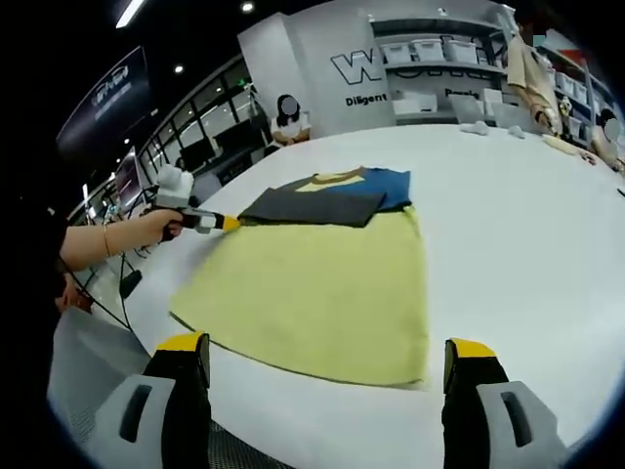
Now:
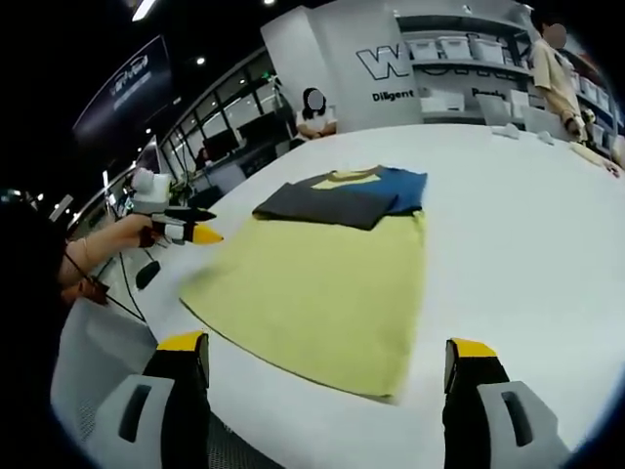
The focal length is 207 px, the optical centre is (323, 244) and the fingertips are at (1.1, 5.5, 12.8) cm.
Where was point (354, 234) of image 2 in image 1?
[348, 232]
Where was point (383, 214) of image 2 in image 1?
[374, 211]
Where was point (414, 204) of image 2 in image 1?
[403, 200]
